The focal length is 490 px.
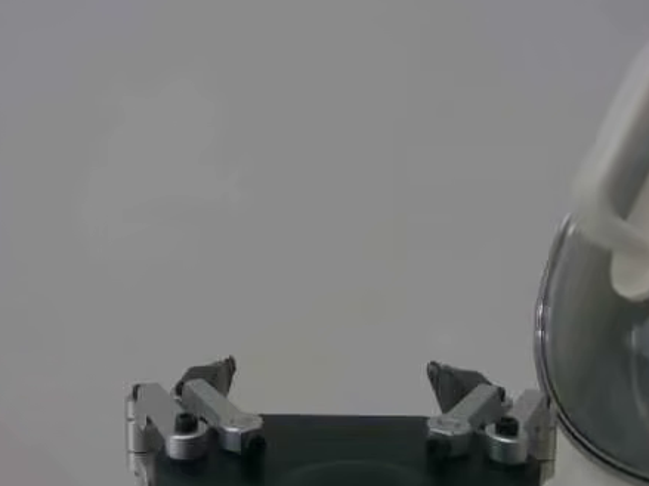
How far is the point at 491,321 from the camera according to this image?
558mm

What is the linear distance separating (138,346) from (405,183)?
0.37 metres

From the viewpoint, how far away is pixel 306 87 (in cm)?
55.8

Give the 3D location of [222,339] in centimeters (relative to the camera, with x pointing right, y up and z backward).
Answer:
(-12.0, -11.3, -56.8)

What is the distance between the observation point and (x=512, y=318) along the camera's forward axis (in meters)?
0.56

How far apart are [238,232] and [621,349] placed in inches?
15.51

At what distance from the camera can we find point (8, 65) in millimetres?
545

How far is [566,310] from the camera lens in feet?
1.11

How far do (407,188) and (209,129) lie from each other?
0.773 feet

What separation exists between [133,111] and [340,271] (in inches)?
11.63

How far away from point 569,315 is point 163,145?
439 mm

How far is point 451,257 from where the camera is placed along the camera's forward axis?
1.840 feet

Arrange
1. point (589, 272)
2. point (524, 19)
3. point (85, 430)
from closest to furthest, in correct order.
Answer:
1. point (589, 272)
2. point (524, 19)
3. point (85, 430)

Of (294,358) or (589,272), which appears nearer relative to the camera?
(589,272)

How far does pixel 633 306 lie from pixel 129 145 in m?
0.50

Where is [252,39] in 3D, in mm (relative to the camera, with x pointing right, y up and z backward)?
(-81, 226, -541)

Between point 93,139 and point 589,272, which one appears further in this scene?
point 93,139

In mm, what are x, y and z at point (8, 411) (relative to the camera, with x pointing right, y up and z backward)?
(-380, -202, -568)

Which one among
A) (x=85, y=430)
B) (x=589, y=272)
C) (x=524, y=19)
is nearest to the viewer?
(x=589, y=272)

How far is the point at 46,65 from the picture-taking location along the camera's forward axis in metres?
0.54

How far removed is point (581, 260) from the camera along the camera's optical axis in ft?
1.16

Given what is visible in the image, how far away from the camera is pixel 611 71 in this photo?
52.4 cm
